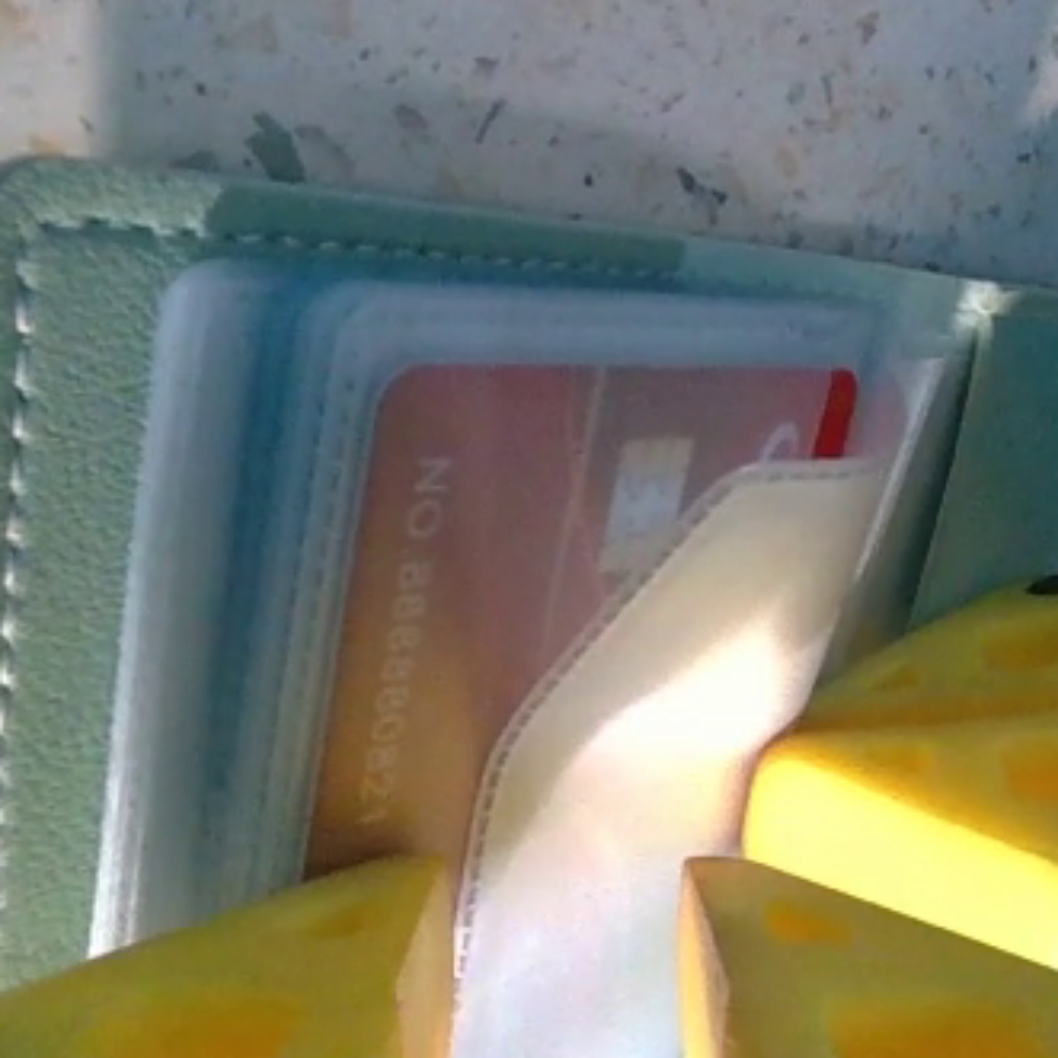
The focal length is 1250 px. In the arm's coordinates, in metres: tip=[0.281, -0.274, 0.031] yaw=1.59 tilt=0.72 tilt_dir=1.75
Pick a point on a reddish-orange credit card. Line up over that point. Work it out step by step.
Reddish-orange credit card: at (548, 567)
Going straight down, the gripper lands at: (499, 869)
Error right in the picture ~ 0.003 m
Error up in the picture ~ 0.027 m
Picture right, in the arm's axes = (cos(yaw), sin(yaw)) = (cos(1.59), sin(1.59)) = (-0.019, 1.000)
Picture up, in the arm's axes = (-sin(yaw), cos(yaw)) = (-1.000, -0.019)
Move = error right * picture right + error up * picture up = 0.003 * (-0.019, 1.000) + 0.027 * (-1.000, -0.019) = (-0.027, 0.002) m
Target = tip + move = (0.281, -0.274) + (-0.027, 0.002) = (0.254, -0.272) m
Distance to move = sqrt((-0.027)**2 + 0.002**2) = 0.027 m
Already lined up (within 0.02 m)? 0.027 >= 0.02, so no
